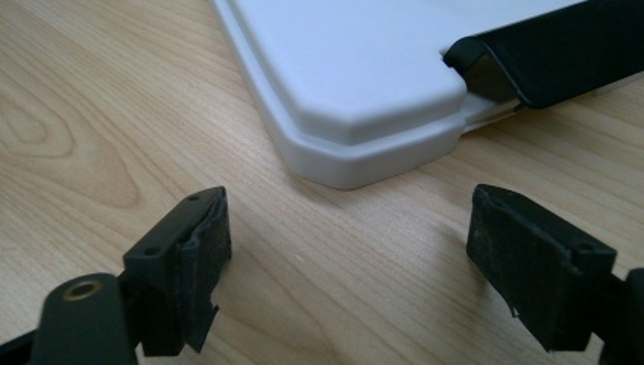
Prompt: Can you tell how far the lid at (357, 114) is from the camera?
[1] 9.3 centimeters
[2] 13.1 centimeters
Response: [1] 9.3 centimeters

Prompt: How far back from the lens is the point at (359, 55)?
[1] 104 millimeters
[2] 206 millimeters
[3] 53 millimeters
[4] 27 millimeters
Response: [1] 104 millimeters

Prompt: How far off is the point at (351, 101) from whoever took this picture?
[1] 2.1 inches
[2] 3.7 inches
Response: [2] 3.7 inches

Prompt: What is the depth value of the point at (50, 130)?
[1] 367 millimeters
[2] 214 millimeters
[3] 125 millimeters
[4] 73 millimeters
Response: [3] 125 millimeters

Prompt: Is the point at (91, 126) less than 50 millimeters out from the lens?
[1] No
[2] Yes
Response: [1] No

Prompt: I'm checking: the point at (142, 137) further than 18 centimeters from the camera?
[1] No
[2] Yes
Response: [1] No

